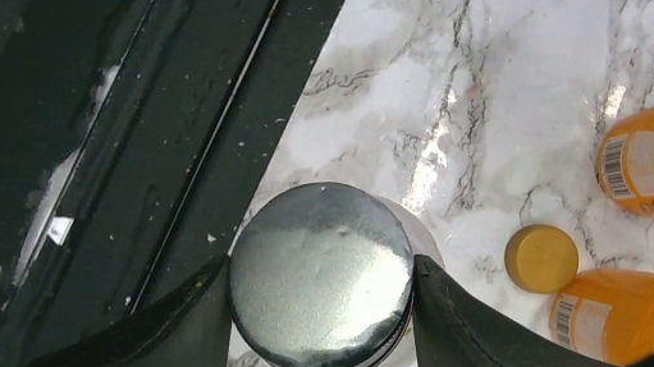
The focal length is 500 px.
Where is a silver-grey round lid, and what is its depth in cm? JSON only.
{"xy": [321, 264], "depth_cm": 13.2}
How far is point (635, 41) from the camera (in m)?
0.307
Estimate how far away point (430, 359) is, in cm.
11.5
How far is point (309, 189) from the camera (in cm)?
14.0
